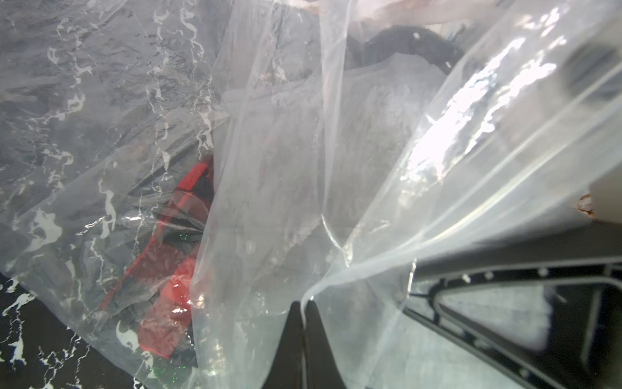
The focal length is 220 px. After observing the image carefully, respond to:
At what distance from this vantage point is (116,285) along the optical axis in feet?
0.740

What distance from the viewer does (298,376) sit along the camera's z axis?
0.200 feet

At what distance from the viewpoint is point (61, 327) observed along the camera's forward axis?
20.5 centimetres

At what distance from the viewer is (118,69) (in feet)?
0.978

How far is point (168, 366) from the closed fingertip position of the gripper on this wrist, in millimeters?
217

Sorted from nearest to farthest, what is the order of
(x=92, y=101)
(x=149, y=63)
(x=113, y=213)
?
1. (x=113, y=213)
2. (x=92, y=101)
3. (x=149, y=63)

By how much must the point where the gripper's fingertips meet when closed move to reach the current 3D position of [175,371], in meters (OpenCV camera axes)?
(-0.131, 0.120, 0.122)

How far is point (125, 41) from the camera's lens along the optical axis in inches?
12.33

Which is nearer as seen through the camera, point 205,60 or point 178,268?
point 178,268

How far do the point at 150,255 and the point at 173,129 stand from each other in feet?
0.511

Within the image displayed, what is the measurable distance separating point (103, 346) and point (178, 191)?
0.158m

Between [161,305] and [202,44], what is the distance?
358 mm

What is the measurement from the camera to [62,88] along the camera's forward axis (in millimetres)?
269

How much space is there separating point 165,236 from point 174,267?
3.6 centimetres

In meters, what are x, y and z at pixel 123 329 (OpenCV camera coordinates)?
(-0.182, 0.130, 0.216)

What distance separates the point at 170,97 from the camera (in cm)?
30.8

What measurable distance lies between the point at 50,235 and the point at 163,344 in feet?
0.515

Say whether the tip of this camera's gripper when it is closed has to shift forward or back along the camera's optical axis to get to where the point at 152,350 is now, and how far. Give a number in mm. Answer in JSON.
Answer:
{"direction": "forward", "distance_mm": 122}

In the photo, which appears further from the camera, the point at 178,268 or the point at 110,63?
the point at 110,63

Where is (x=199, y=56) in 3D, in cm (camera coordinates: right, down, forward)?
(-16.8, -19.8, 34.3)

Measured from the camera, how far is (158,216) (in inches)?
10.13

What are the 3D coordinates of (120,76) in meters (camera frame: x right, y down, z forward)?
(-0.253, -0.147, 0.296)

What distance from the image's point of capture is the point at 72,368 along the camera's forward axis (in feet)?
0.652

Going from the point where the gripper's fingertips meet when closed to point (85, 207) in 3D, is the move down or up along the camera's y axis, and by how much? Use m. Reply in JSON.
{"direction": "up", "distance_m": 0.033}

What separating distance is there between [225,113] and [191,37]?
14.2 cm

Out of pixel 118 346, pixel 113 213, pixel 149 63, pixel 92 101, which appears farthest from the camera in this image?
pixel 149 63

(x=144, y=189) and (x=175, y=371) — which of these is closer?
(x=175, y=371)
